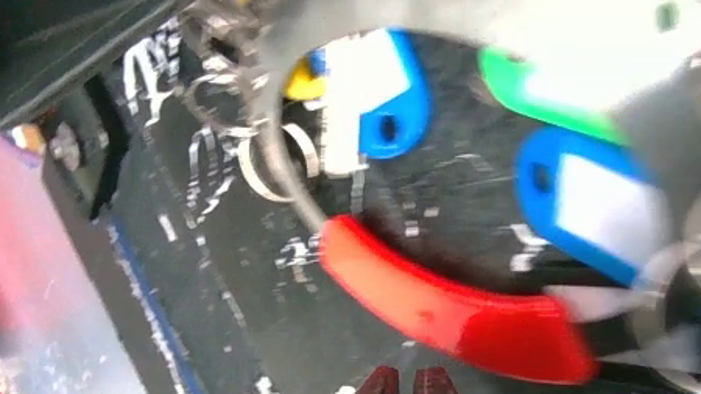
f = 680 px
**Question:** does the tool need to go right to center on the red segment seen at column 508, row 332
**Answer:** Yes

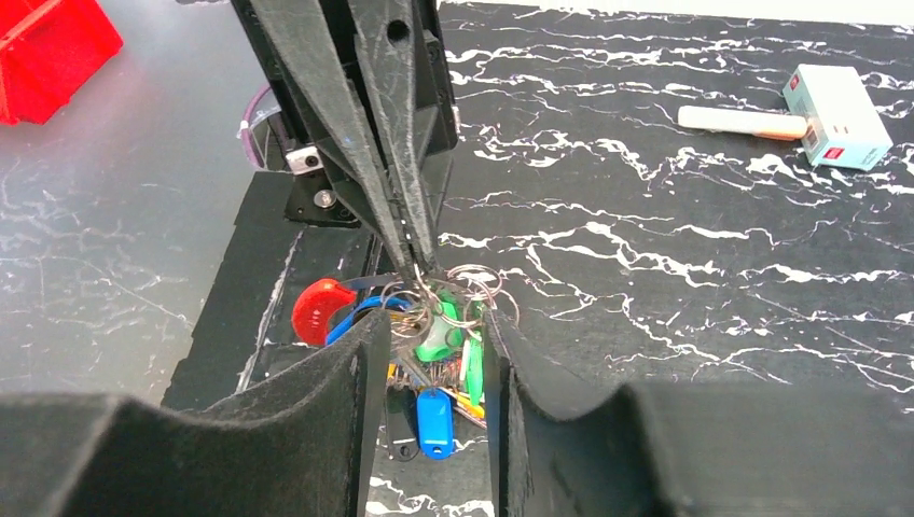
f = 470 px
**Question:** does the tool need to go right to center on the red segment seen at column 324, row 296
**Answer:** No

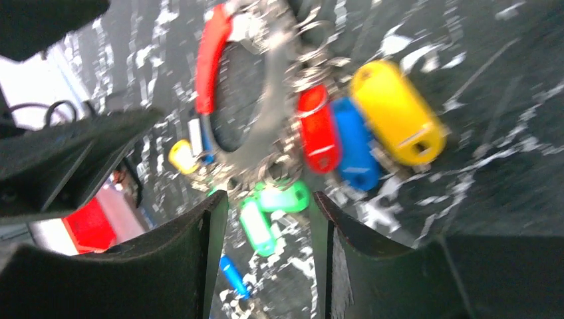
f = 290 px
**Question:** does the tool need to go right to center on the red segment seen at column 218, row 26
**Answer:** No

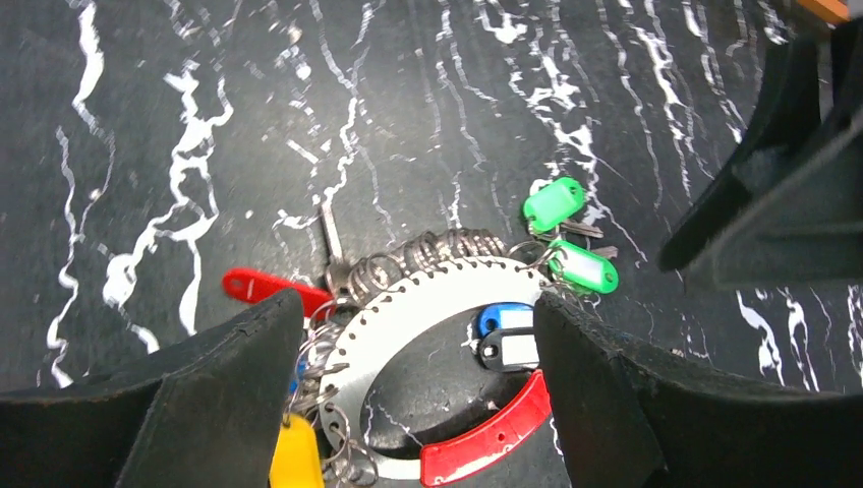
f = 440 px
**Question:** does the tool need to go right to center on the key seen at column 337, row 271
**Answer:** No

